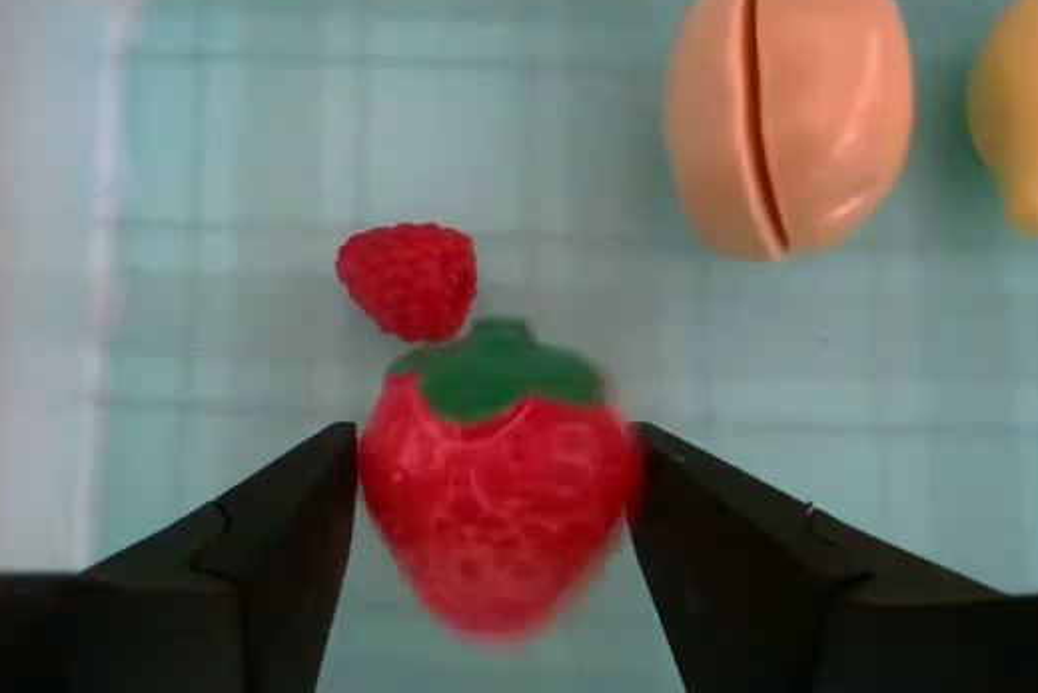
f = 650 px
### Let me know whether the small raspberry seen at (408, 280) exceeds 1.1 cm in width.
Yes

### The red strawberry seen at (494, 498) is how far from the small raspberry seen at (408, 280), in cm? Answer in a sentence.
distance from the small raspberry seen at (408, 280) to the red strawberry seen at (494, 498) is roughly 4.6 cm

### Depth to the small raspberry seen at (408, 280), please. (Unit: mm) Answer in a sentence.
The distance from the camera to the small raspberry seen at (408, 280) is 116 mm.

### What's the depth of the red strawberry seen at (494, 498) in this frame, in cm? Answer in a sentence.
Looking through the camera, the red strawberry seen at (494, 498) is about 8.5 cm away.

